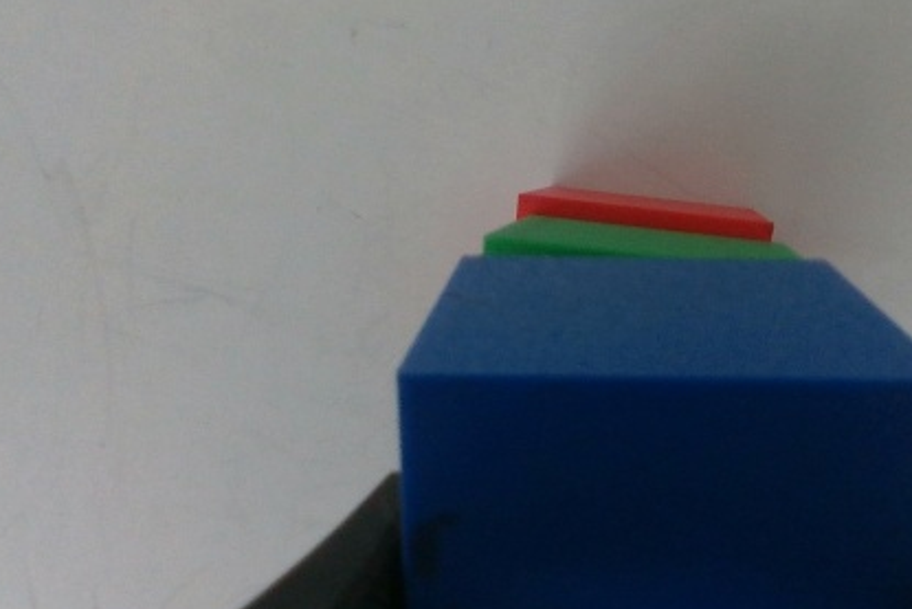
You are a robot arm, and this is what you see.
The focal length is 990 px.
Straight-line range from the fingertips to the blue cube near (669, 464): 3.8 centimeters.
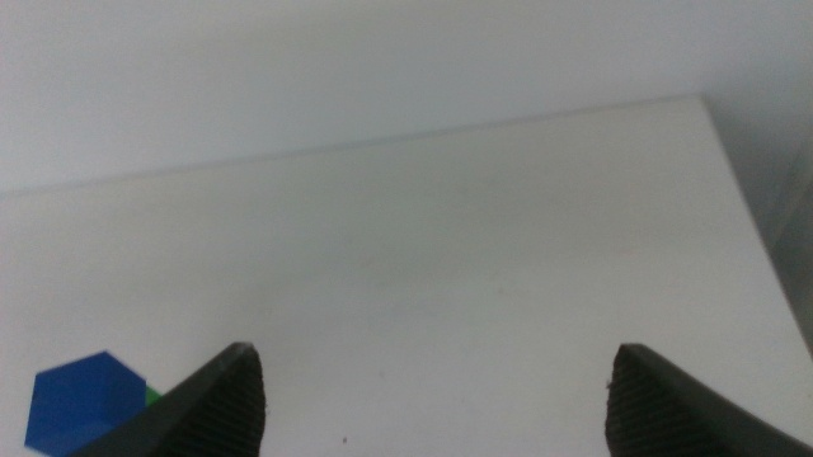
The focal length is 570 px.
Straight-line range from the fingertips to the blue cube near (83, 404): 34.7 centimeters.
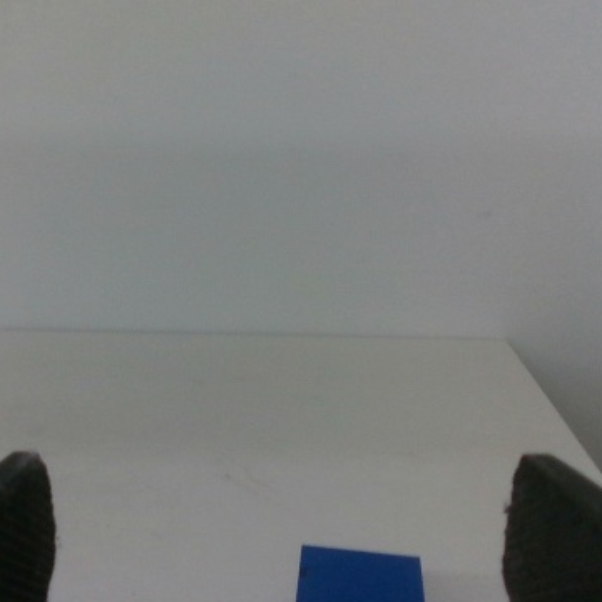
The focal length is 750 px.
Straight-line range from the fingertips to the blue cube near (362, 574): 23.3 centimeters.
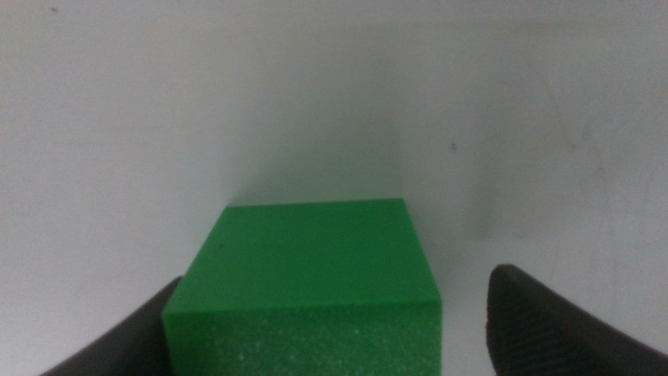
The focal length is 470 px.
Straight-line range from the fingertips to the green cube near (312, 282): 3.0 centimeters.
